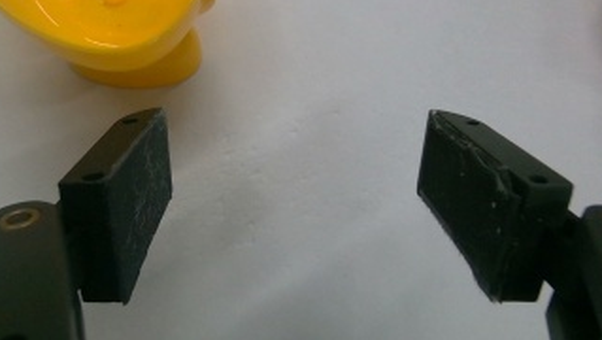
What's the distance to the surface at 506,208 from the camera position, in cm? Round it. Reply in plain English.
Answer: Close to 8 cm.
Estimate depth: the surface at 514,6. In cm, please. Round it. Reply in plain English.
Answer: About 21 cm from the camera.
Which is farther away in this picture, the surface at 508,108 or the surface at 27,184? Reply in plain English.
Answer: My answer is the surface at 508,108.
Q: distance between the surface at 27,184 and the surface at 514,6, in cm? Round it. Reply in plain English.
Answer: Close to 23 cm.
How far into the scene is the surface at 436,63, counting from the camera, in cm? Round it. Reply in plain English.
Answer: About 18 cm.
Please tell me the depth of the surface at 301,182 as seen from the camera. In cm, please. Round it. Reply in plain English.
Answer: Around 15 cm.
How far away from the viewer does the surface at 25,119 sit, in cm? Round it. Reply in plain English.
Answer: I'd estimate 14 cm.
